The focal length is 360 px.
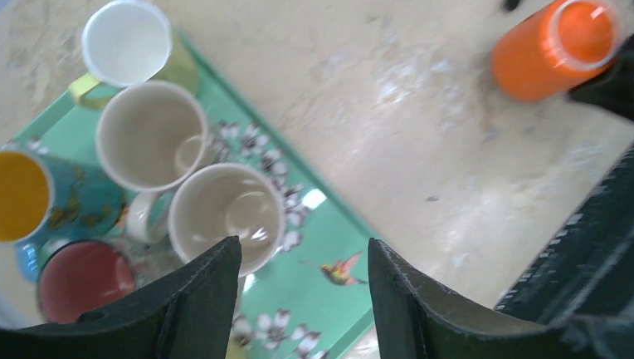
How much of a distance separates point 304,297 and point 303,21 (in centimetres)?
33.9

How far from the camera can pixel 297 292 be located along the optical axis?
0.416 metres

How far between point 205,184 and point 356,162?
193 mm

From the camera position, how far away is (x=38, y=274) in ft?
1.004

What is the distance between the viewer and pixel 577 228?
0.420 metres

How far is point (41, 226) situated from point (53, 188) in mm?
35

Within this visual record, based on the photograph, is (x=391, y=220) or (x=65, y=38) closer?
(x=391, y=220)

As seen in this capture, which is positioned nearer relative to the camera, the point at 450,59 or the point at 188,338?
the point at 188,338

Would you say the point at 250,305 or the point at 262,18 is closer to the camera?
the point at 250,305

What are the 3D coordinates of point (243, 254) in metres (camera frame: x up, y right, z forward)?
(-0.088, -0.086, 0.418)

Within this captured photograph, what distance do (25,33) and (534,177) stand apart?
2.168ft

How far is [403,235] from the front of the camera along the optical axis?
42.5 cm

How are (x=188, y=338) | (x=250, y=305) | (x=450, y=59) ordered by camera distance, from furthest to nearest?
(x=450, y=59), (x=250, y=305), (x=188, y=338)

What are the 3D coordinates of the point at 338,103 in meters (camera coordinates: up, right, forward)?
(0.093, 0.026, 0.442)

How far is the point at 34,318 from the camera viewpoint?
0.421 m

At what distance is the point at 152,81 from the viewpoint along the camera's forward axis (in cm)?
32.8

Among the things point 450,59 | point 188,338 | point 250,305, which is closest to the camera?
point 188,338

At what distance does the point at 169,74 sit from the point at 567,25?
375 mm

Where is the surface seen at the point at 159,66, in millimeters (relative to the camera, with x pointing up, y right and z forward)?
(104, -145, 331)

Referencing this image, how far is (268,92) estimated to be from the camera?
0.444 metres

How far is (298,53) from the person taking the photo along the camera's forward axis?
0.449 meters

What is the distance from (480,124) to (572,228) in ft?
0.547

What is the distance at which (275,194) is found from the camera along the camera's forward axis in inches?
11.65
